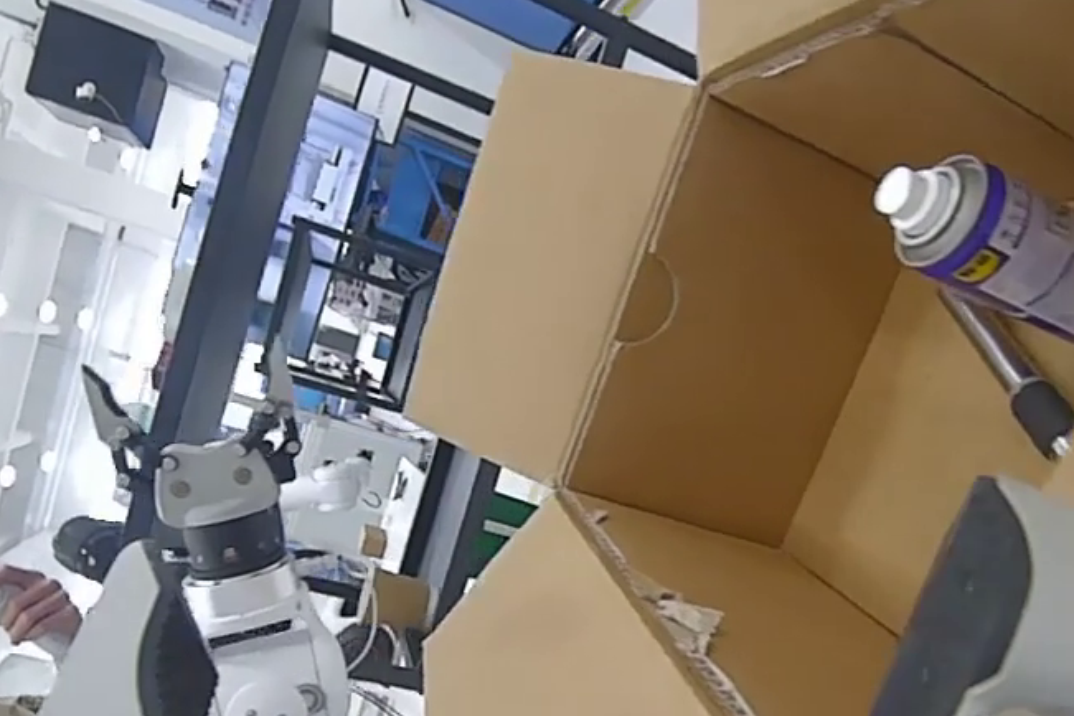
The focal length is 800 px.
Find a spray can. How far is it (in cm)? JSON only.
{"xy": [974, 228], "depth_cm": 27.7}
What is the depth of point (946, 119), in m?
0.323
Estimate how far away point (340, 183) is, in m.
3.072
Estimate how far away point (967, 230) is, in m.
0.278
